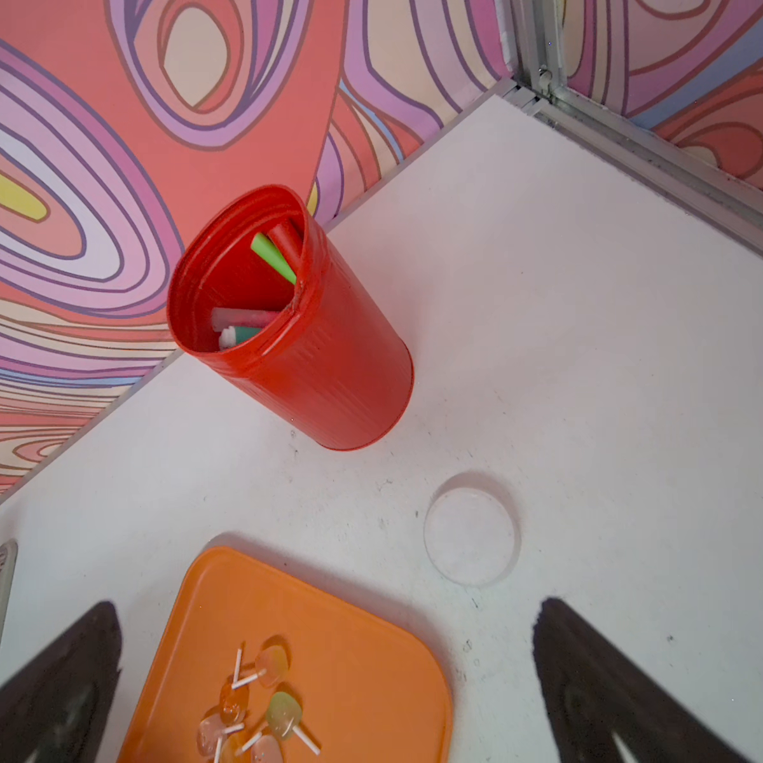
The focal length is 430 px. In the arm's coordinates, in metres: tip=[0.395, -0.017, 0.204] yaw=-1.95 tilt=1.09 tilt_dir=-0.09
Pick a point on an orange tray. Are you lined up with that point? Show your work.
Orange tray: pixel (366, 679)
Going straight down, the gripper lands at: (496, 648)
Error right in the picture ~ -0.080 m
Error up in the picture ~ -0.015 m
Picture right, in the arm's axes = (cos(yaw), sin(yaw)) = (cos(-1.95), sin(-1.95)) = (-0.370, -0.929)
Picture up, in the arm's axes = (-sin(yaw), cos(yaw)) = (0.929, -0.370)
Move = error right * picture right + error up * picture up = -0.080 * (-0.370, -0.929) + (-0.015) * (0.929, -0.370) = (0.016, 0.080) m
New position = tip + move = (0.395, -0.017) + (0.016, 0.080) = (0.411, 0.063) m
Length of the move = sqrt(0.016**2 + 0.080**2) = 0.082 m
Lined up (within 0.02 m)? 0.082 >= 0.02, so no
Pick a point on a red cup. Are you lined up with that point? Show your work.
Red cup: pixel (323, 367)
Going straight down, the gripper lands at: (496, 648)
Error right in the picture ~ -0.054 m
Error up in the picture ~ 0.130 m
Picture right, in the arm's axes = (cos(yaw), sin(yaw)) = (cos(-1.95), sin(-1.95)) = (-0.370, -0.929)
Picture up, in the arm's axes = (-sin(yaw), cos(yaw)) = (0.929, -0.370)
Move = error right * picture right + error up * picture up = -0.054 * (-0.370, -0.929) + 0.130 * (0.929, -0.370) = (0.141, 0.002) m
New position = tip + move = (0.395, -0.017) + (0.141, 0.002) = (0.536, -0.015) m
Length of the move = sqrt(0.141**2 + 0.002**2) = 0.141 m
Lined up (within 0.02 m)? 0.141 >= 0.02, so no
